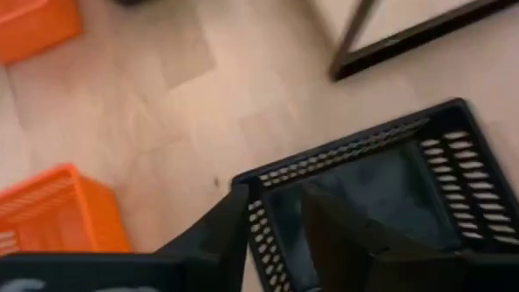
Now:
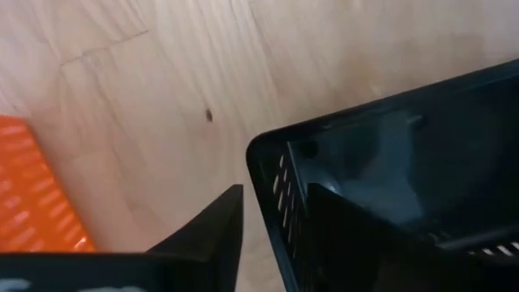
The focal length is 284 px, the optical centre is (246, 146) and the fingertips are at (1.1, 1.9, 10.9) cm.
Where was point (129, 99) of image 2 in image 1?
[171, 176]
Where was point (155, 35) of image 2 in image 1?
[189, 140]
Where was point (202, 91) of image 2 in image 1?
[213, 170]
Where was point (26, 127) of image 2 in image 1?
[111, 194]
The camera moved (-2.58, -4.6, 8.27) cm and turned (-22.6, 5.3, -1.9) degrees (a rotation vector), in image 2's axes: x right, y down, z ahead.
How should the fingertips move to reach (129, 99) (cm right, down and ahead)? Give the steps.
Same point in image 1: (171, 176)
Lens distortion: small
Corrected for the turn = (171, 176) rotated by (22.6, -5.3, 1.9) degrees = (139, 57)
Parallax in y = 57 - 99 = -42 px
Pixels from centre = 57 - 146 = -89 px
Depth = (focal length · move down - pixels from centre · move ahead) / parallax = (284 · (-4.6) - (-89) · 8.27) / (-42) = (-1306.4 - (-736.03)) / (-42) = -570.37 / (-42) = 13.6 cm
Right of the camera = (x - centre x) · depth / focal length = (129 - 246) · 13.6 / 284 = -5.6 cm
Down from the camera = (y - centre y) · depth / focal length = (99 - 146) · 13.6 / 284 = -2.3 cm
Offset = (right, down, depth) - fingertips = (-5.6, -2.3, 13.6) - (1.1, 1.9, 10.9) = (-6.7, -4.2, 2.7) cm
Would the fingertips close on that exact spot? no
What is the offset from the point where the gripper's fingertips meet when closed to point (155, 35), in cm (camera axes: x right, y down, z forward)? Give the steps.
Same point in image 1: (189, 140)
Lens distortion: small
Corrected for the turn = (189, 140) rotated by (22.6, -5.3, 1.9) degrees = (156, 16)
Parallax in y = 16 - 35 = -19 px
Pixels from centre = 16 - 146 = -130 px
Depth = (focal length · move down - pixels from centre · move ahead) / parallax = (284 · (-4.6) - (-130) · 8.27) / (-19) = (-1306.4 - (-1075.1)) / (-19) = -231.3 / (-19) = 12.2 cm
Right of the camera = (x - centre x) · depth / focal length = (155 - 246) · 12.2 / 284 = -3.9 cm
Down from the camera = (y - centre y) · depth / focal length = (35 - 146) · 12.2 / 284 = -4.8 cm
Offset = (right, down, depth) - fingertips = (-3.9, -4.8, 12.2) - (1.1, 1.9, 10.9) = (-5.0, -6.7, 1.3) cm
Would the fingertips close on that exact spot? no
